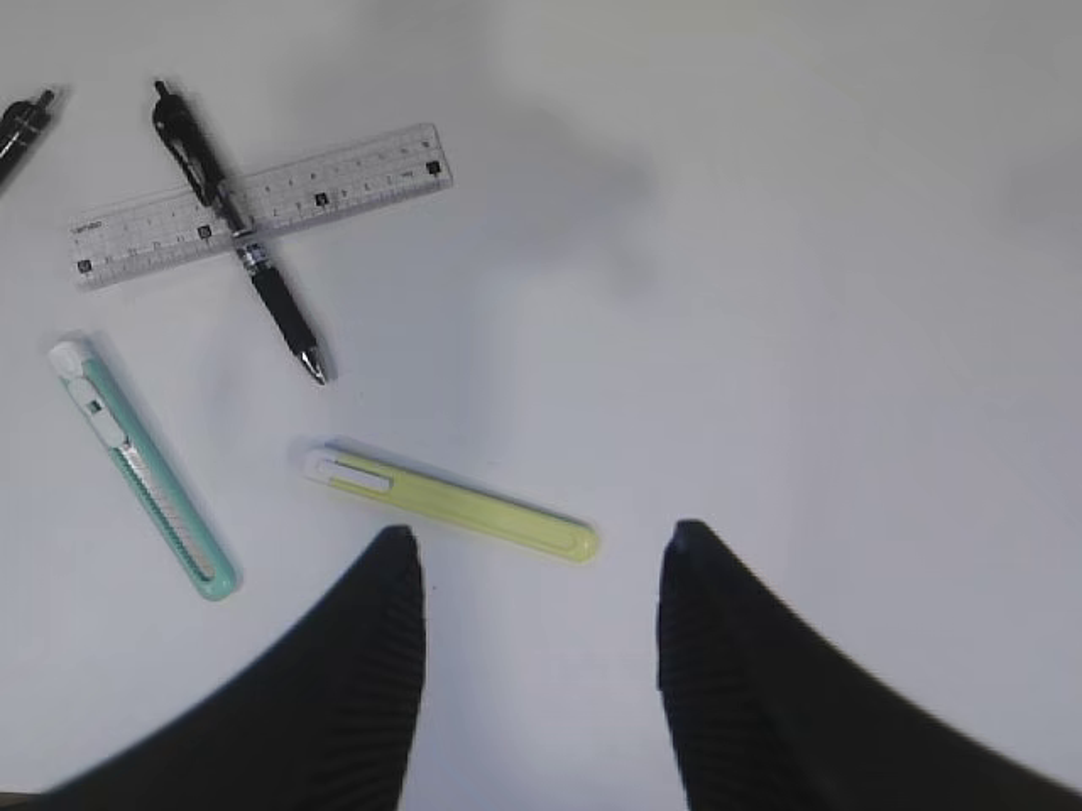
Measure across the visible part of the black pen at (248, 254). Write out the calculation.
Real span ~ 14.7 cm
Opposite edges: (155, 88), (319, 382)
Span in pixels = sqrt((319 - 155)**2 + (382 - 88)**2) = 337 px
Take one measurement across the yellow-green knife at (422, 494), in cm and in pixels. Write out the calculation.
Real span ~ 12.8 cm
Opposite edges: (307, 459), (596, 547)
Span in pixels = sqrt((596 - 307)**2 + (547 - 459)**2) = 302 px
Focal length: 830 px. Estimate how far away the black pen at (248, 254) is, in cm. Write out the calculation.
Depth = focal length * real span / span in pixels = 830 * 14.7 / 337 = 36.2 cm
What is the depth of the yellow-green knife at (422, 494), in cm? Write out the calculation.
Depth = focal length * real span / span in pixels = 830 * 12.8 / 302 = 35.2 cm
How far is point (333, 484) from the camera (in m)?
0.351
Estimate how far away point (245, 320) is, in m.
0.363
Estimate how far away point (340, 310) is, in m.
0.362
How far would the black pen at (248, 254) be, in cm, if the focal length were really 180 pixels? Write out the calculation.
Depth = focal length * real span / span in pixels = 180 * 14.7 / 337 = 7.9 cm
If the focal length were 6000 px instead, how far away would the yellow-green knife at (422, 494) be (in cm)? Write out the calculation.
Depth = focal length * real span / span in pixels = 6000 * 12.8 / 302 = 254.3 cm
